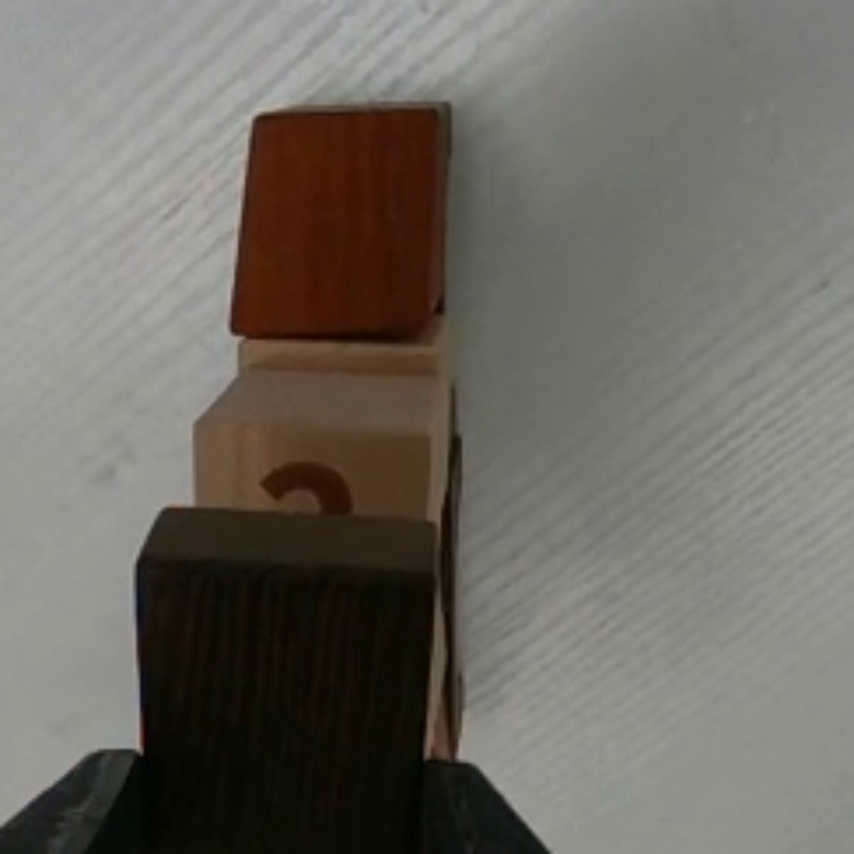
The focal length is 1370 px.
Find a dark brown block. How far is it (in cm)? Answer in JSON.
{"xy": [285, 621], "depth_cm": 13.9}
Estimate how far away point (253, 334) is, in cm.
19.9
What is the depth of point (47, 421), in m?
0.271
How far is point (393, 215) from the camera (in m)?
0.203
